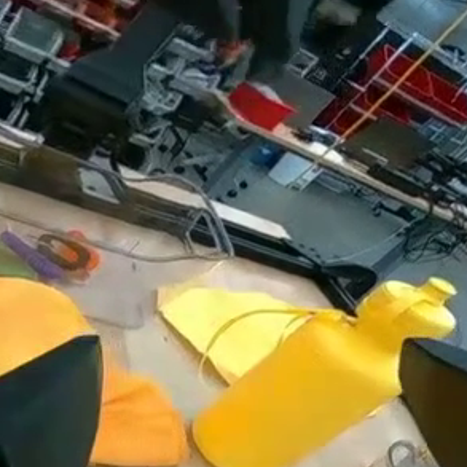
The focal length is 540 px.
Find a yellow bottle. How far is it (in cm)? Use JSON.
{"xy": [322, 380], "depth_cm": 33.0}
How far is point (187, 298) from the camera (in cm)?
53.6
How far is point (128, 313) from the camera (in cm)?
45.1
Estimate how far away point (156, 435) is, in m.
0.357
